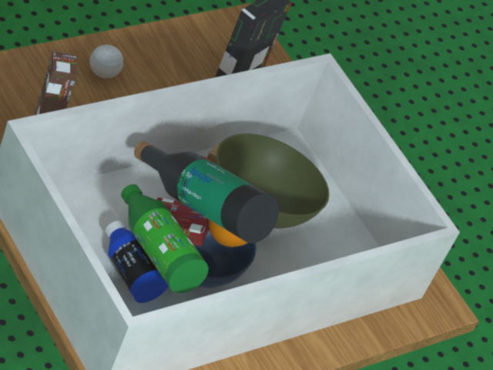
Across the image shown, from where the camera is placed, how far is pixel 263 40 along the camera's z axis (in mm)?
3113

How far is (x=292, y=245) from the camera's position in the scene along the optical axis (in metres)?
2.968

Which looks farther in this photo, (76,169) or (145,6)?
(145,6)

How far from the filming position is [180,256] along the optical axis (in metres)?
2.644

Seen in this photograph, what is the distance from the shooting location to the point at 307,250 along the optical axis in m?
2.971

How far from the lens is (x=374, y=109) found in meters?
4.676

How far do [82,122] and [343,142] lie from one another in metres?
0.475

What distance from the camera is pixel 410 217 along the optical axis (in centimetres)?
293.5

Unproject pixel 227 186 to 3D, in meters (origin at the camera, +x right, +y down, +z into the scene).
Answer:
(-0.027, 0.002, 2.662)

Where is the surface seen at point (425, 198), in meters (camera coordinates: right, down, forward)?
(0.283, 0.021, 2.890)

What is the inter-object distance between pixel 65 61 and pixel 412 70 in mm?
2114

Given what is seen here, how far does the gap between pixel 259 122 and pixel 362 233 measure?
0.836 feet

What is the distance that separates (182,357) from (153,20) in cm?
207.2

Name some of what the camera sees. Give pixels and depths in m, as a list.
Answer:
- ball (106, 61): 3.061 m

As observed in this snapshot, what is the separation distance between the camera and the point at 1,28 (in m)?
4.478

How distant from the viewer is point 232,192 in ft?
8.690

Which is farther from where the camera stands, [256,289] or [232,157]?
[232,157]

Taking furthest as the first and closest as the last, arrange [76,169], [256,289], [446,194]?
[446,194]
[76,169]
[256,289]
